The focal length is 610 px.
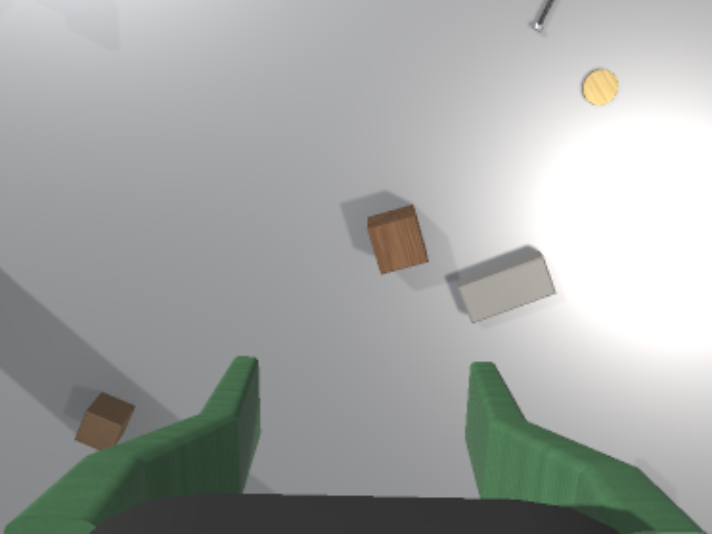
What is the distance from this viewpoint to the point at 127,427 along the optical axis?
426 mm

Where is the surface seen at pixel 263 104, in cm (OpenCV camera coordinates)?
(-5.3, -9.4, 34.9)

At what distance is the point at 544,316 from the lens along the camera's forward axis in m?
0.39

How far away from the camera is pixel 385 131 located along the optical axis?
13.82 inches

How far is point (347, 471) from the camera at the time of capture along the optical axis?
0.43 m

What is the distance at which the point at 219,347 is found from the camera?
1.321ft

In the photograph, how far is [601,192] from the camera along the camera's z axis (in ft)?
1.17

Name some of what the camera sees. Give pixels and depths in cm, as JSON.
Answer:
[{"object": "bolt", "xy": [544, 14], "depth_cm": 32.2}, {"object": "block", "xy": [506, 286], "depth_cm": 36.5}, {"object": "coin", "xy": [600, 87], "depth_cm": 33.5}, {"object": "cube", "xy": [397, 240], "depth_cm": 34.3}]

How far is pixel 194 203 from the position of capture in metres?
0.37

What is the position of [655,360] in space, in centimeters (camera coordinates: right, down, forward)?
(19.2, 6.0, 39.2)

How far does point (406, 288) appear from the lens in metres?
0.38
